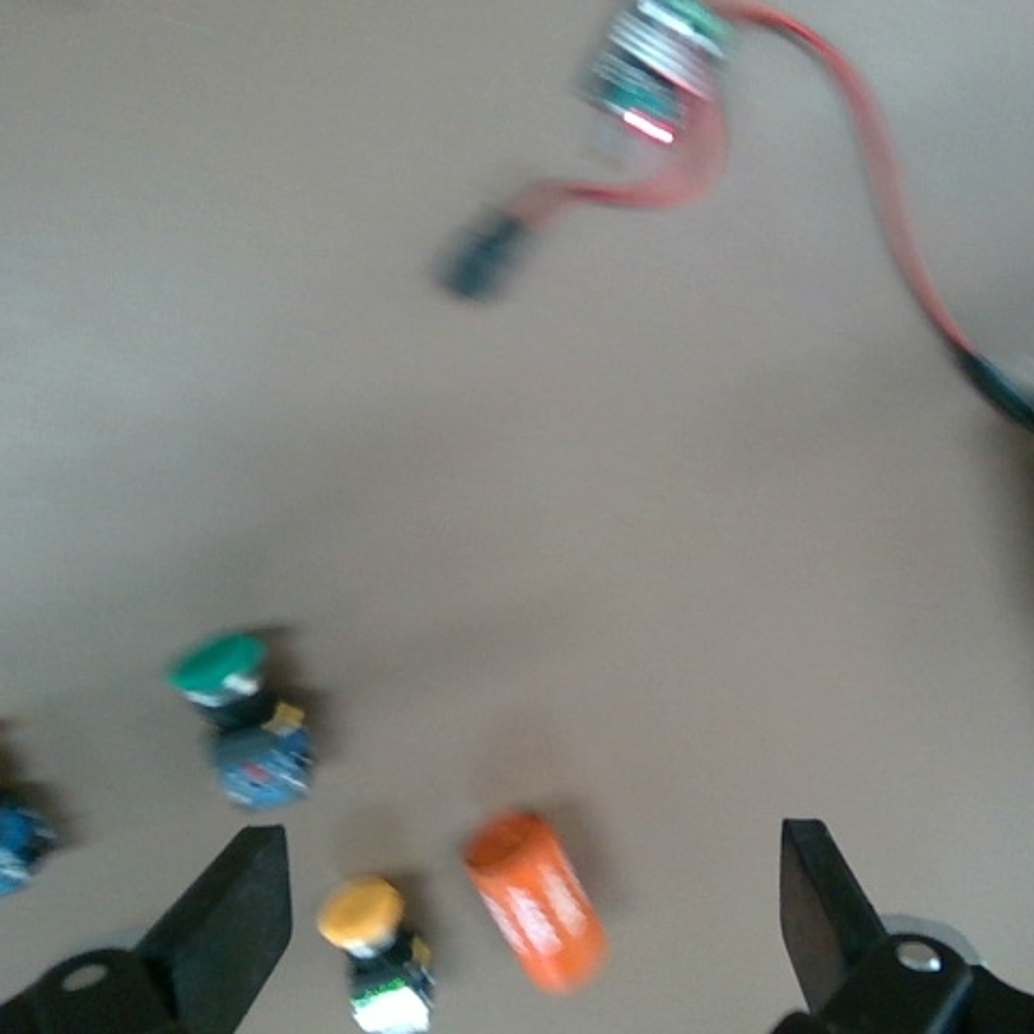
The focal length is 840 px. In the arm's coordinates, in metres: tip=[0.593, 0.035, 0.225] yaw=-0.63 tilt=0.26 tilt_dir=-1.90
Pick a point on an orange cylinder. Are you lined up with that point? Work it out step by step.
Orange cylinder: pixel (526, 882)
Going straight down, the gripper lands at: (528, 496)
Gap right in the image ≈ -0.010 m
Gap up in the image ≈ -0.180 m
Image right, in the arm's axes = (cos(yaw), sin(yaw)) = (cos(-0.63), sin(-0.63)) = (0.808, -0.589)
Image up, in the arm's axes = (-sin(yaw), cos(yaw)) = (0.589, 0.808)
Move = gap right * image right + gap up * image up = -0.010 * (0.808, -0.589) + (-0.180) * (0.589, 0.808) = (-0.114, -0.140) m
New position = tip + move = (0.593, 0.035) + (-0.114, -0.140) = (0.479, -0.105) m
Length of the move = sqrt((-0.114)^2 + (-0.140)^2) = 0.181 m
Lined up (within 0.02 m)? 0.181 >= 0.02, so no
